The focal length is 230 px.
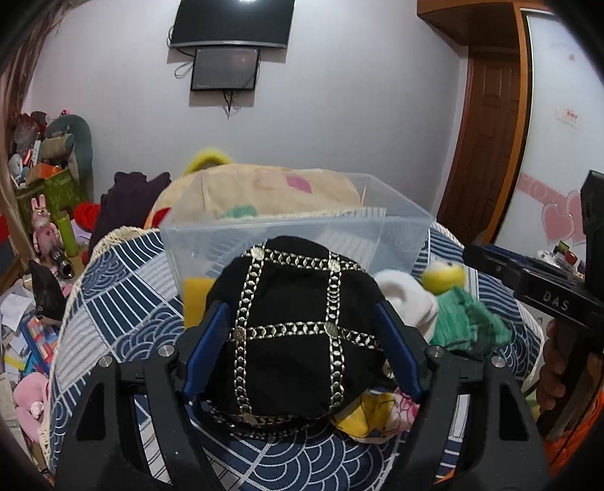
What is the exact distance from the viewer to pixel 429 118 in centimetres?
162.4

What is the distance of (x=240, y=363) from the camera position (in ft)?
0.321

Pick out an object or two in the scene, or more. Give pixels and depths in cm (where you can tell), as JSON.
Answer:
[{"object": "blue patterned bedspread", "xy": [125, 302], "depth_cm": 17.5}, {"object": "white sock", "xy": [408, 298], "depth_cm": 13.5}, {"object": "yellow sponge-like block", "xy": [194, 298], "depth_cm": 13.6}, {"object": "floral cloth", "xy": [378, 412], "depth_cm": 10.5}, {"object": "clear plastic bin", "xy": [302, 225]}]

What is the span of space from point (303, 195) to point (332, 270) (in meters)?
0.588

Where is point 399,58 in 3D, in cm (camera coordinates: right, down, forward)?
(75.8, -145.5, 126.8)

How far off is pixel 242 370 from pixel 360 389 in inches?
2.28

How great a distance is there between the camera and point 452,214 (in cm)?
193.5

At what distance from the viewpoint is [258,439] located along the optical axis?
10.1 cm

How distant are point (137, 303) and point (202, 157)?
1.376 m

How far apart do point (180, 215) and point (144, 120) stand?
4.747 ft

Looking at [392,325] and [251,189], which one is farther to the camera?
[251,189]

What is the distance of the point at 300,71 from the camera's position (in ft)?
3.937

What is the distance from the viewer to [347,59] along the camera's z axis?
3.984 feet

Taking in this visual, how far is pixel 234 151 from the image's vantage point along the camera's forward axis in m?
1.377

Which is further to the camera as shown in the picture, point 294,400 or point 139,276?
point 139,276

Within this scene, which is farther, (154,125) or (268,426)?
(154,125)

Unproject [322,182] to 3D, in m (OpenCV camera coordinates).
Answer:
(0.074, -0.228, 0.835)

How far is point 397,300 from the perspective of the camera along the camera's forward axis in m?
0.138
